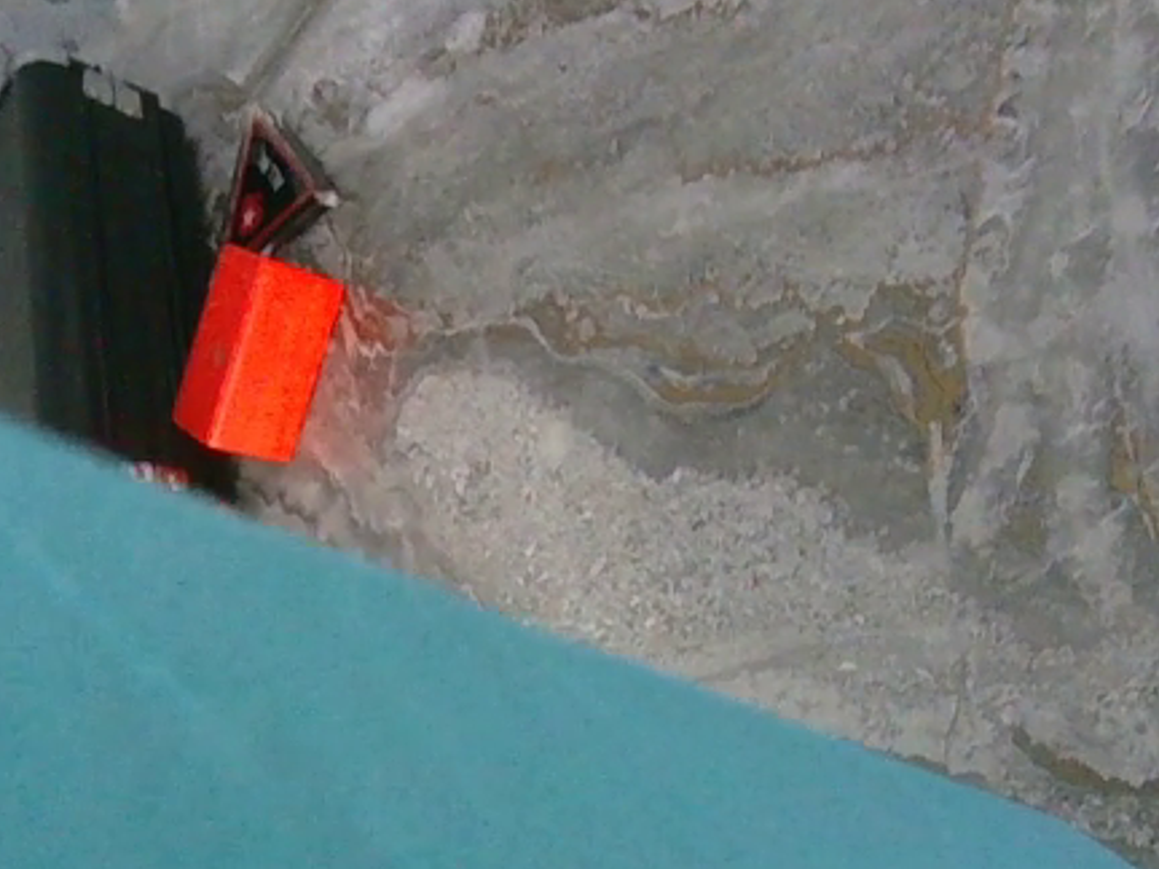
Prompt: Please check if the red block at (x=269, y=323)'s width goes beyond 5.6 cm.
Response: no

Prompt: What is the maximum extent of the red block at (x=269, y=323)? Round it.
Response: I'd say 6 cm.

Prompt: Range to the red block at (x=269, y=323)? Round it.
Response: Estimated at 32 cm.

